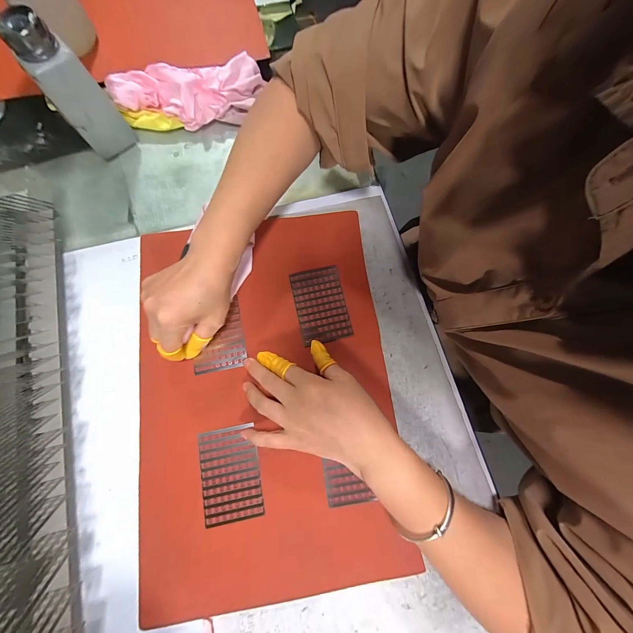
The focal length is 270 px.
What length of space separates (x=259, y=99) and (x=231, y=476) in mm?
363

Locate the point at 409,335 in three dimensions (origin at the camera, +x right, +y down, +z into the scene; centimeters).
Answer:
(10.7, 2.2, 31.6)

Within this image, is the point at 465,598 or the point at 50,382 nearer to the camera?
the point at 465,598

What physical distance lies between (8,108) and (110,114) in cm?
17.0

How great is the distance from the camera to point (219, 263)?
25.7 cm

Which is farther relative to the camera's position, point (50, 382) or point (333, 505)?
point (50, 382)

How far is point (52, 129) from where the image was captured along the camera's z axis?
376mm

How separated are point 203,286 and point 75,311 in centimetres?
18.7

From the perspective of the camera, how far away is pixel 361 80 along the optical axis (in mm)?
211

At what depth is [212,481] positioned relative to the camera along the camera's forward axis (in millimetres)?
269

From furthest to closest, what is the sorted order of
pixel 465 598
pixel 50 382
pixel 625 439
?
pixel 50 382, pixel 465 598, pixel 625 439

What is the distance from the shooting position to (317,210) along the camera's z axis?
1.151 feet

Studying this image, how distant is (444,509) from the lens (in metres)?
0.214

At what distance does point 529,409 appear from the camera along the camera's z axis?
0.183m

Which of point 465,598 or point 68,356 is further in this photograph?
point 68,356

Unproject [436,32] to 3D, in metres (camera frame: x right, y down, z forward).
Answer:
(0.071, -0.168, 0.163)

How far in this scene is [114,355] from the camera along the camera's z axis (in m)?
0.305

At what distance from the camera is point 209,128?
1.248ft

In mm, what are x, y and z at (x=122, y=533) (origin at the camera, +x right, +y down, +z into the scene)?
(-184, 206, 260)

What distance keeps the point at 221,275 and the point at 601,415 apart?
283 mm

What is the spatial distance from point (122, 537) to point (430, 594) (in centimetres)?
29.5

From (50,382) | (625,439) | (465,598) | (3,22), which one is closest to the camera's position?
(625,439)

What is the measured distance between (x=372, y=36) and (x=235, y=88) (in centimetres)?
24.3
